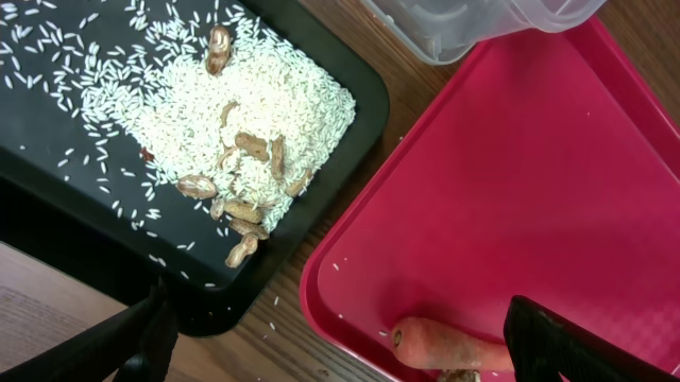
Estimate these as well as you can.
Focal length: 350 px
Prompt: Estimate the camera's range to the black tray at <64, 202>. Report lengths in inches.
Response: about 8.1 in

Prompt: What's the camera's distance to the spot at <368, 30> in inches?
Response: about 9.0 in

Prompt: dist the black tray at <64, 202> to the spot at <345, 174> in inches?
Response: about 6.8 in

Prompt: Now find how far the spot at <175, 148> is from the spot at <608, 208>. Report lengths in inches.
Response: about 13.6 in

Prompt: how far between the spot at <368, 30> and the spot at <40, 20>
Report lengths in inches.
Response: about 7.4 in

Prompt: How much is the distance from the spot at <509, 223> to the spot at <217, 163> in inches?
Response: about 8.9 in

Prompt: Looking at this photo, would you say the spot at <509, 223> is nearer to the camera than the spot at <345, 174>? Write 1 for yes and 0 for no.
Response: 0

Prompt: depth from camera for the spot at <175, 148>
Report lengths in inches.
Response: about 8.3 in

